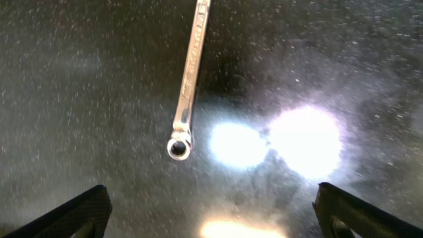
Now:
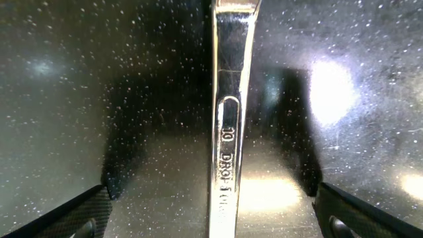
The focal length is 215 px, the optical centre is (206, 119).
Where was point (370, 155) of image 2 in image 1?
[271, 52]
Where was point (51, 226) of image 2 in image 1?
on the gripper
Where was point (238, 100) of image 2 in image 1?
[208, 5]
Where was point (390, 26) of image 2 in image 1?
out of view
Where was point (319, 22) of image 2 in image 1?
out of view
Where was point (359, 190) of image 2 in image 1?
[267, 76]
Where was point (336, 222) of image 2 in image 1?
on the gripper
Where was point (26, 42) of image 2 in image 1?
out of view
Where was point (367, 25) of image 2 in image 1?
out of view
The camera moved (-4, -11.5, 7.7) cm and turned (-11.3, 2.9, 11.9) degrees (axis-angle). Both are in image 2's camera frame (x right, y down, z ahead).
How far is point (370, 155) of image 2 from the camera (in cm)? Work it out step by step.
Match in image 1: (271, 52)
Lens distortion: small
Corrected for the turn = (271, 52) rotated by (11.3, -2.9, -11.9) degrees = (244, -9)
Disparity in y = -9 - 155 = -164 px
Pixels from centre = -9 - 119 = -128 px
Depth = (focal length · move down - pixels from centre · move ahead) / disparity = (215 · (-11.5) - (-128) · 7.7) / (-164) = (-2472.5 - (-985.6)) / (-164) = -1486.9 / (-164) = 9.1 cm
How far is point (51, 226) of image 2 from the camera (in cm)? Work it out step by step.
Match in image 1: it moves with the camera, so can't triangulate
Depth ≈ 6.7 cm
